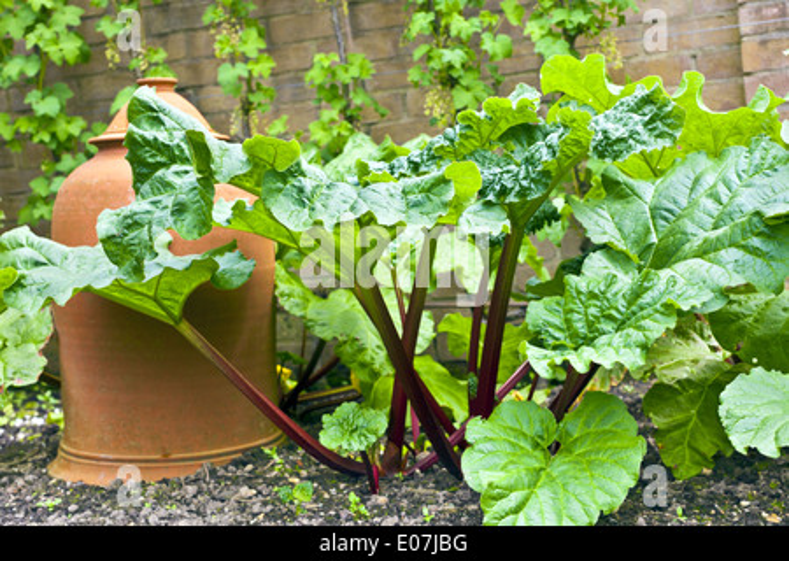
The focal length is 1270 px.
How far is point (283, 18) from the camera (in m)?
2.866
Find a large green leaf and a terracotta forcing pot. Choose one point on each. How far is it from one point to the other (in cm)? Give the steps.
Large green leaf: at (177, 179), depth ≈ 161.0 cm
Terracotta forcing pot: at (148, 356), depth ≈ 206.9 cm
Difference across the image ≈ 28.2 cm
Depth difference = 206.9 - 161.0 = 45.9 cm
Total distance = √(difference across the image² + depth difference²) = √(28.2² + 45.9²) = 53.9 cm
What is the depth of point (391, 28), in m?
2.801
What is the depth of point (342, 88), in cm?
275.7
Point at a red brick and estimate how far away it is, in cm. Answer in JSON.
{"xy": [300, 27], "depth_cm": 285.6}
